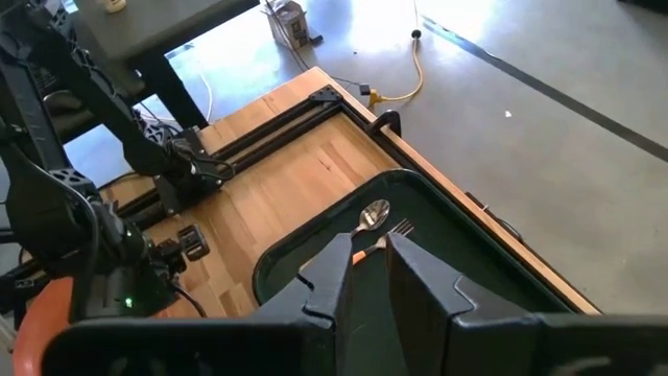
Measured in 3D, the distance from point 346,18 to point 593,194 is 6.7 feet.
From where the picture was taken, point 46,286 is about 2.0 feet away.
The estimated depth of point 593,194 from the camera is 4.8 feet.
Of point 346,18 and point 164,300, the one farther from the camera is point 346,18.
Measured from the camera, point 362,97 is 6.7 feet away.
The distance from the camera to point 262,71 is 7.4 feet.
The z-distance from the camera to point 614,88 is 5.9 feet.
